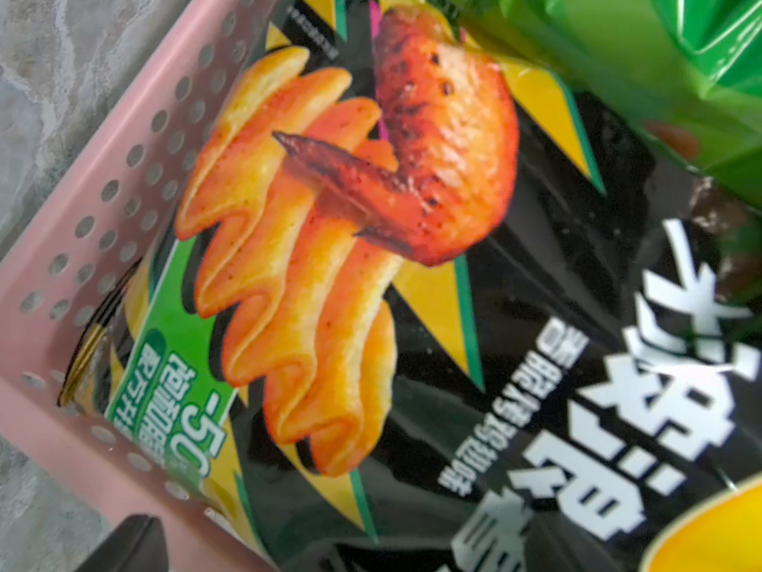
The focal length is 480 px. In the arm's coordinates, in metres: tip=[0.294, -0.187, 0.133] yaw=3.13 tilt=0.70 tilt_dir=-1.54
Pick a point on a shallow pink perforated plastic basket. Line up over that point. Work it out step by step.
Shallow pink perforated plastic basket: at (106, 210)
Spot straight below the gripper: (346, 524)
Offset right in the picture ~ -0.088 m
Offset up in the picture ~ 0.085 m
Picture right, in the arm's axes = (cos(yaw), sin(yaw)) = (cos(3.13), sin(3.13)) = (-1.000, 0.012)
Picture up, in the arm's axes = (-sin(yaw), cos(yaw)) = (-0.012, -1.000)
Move = offset right * picture right + offset up * picture up = -0.088 * (-1.000, 0.012) + 0.085 * (-0.012, -1.000) = (0.087, -0.086) m
Target = tip + move = (0.294, -0.187) + (0.087, -0.086) = (0.381, -0.273) m
Length of the move = sqrt(0.087**2 + (-0.086)**2) = 0.122 m
Lined up before the move (within 0.02 m)? 0.122 >= 0.02, so no
